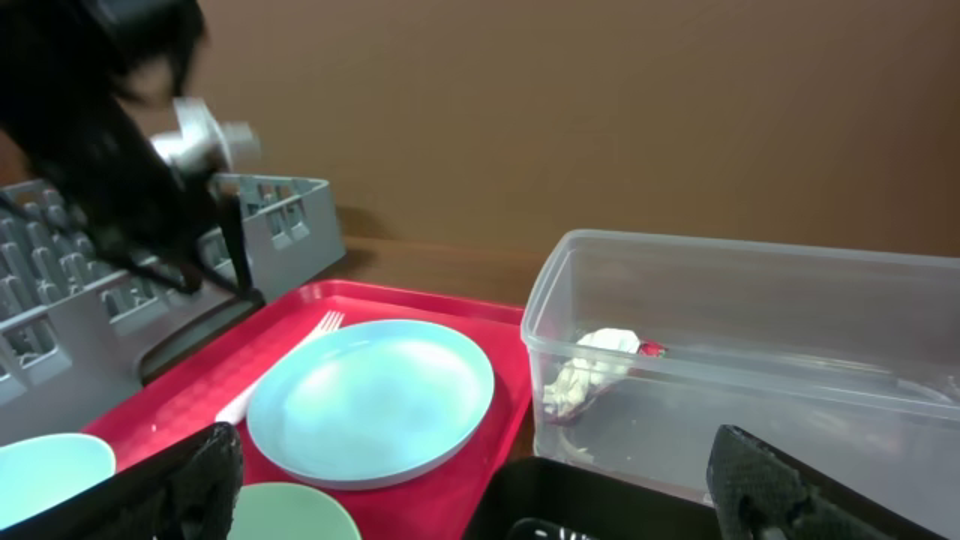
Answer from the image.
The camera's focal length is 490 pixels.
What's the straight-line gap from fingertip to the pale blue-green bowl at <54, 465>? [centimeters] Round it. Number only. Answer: 34
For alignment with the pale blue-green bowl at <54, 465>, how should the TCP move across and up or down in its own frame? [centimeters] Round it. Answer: 26 to the left and 16 down
